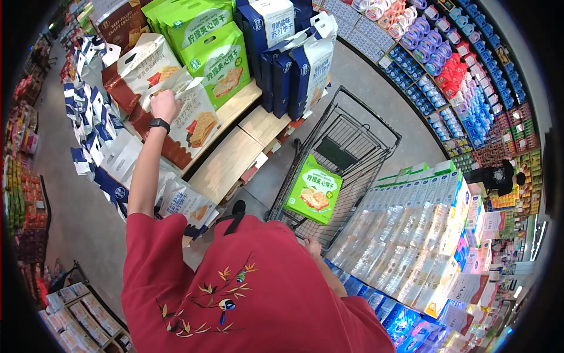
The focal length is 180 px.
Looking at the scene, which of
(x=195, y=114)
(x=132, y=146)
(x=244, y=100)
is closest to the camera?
(x=132, y=146)

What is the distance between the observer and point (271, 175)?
5.692ft

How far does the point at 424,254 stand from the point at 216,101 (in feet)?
4.04

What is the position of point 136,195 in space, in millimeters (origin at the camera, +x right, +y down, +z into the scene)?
(-308, 45, 297)

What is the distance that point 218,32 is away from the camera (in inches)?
20.88

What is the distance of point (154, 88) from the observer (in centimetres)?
46.3

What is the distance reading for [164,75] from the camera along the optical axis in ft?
1.69

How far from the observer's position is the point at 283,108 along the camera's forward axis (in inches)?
35.97

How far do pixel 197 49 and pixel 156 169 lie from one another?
0.48 metres

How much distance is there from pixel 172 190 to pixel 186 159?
177 mm

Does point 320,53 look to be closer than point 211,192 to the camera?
Yes

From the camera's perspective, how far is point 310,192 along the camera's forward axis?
3.457 ft

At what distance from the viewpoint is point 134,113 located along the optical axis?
44.8 centimetres

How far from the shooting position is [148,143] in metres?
0.35

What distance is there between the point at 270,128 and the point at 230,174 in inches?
13.09

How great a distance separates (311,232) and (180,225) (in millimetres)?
1008

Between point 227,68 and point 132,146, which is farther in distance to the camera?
point 227,68

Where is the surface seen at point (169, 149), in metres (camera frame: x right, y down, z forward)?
(-0.421, -0.094, 0.593)

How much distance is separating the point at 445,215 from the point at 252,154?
1112 millimetres

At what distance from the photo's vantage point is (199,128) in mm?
685

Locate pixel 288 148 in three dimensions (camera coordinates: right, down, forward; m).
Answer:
(0.075, -0.258, 1.768)

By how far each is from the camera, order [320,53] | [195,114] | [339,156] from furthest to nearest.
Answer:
[339,156] > [320,53] > [195,114]

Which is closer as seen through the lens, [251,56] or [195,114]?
[195,114]
